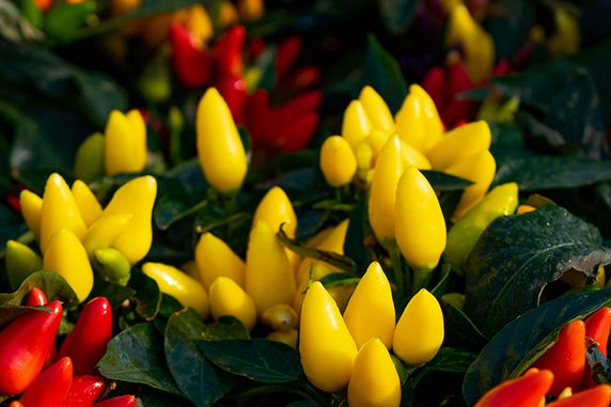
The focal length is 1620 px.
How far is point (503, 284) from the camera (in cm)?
39.8
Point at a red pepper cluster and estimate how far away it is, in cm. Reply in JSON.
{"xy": [239, 92], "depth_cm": 53.5}
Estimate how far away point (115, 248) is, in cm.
41.9
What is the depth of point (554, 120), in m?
0.516
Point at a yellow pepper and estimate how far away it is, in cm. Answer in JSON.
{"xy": [325, 341], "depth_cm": 37.9}
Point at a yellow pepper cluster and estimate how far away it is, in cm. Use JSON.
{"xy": [84, 233], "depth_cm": 42.0}
